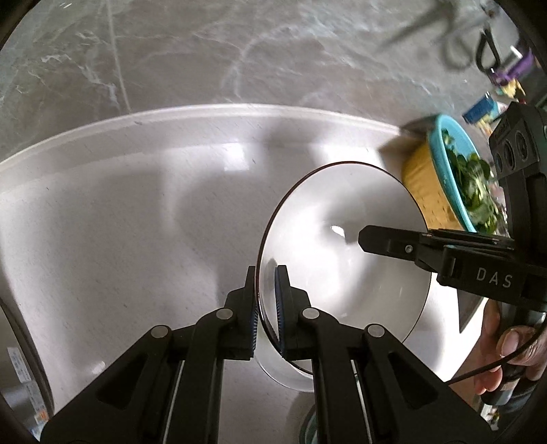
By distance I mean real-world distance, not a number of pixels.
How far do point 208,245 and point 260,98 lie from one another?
0.701 ft

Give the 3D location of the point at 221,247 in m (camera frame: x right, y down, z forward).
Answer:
(-0.052, 0.030, 0.226)

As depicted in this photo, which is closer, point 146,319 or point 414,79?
point 146,319

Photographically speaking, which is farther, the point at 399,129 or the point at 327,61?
the point at 399,129

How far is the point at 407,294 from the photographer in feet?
0.460

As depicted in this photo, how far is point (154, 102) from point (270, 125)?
6.97 inches

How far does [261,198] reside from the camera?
0.265 m

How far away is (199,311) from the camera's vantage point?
7.73 inches

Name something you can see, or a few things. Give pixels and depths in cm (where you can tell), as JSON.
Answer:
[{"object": "white bowl", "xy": [342, 246]}, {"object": "turquoise bowl", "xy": [455, 171]}, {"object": "yellow bowl", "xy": [424, 184], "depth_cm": 33.6}]

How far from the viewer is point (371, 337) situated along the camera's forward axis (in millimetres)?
63

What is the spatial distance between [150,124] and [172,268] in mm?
194

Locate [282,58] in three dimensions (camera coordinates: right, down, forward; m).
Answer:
(0.017, -0.200, 0.205)

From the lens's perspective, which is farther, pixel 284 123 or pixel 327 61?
pixel 284 123

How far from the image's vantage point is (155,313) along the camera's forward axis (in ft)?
0.599

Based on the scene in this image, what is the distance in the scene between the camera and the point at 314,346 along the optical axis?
2.61 inches

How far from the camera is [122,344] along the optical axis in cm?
15.8

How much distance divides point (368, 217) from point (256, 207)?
139 millimetres

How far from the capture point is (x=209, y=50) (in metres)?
0.173
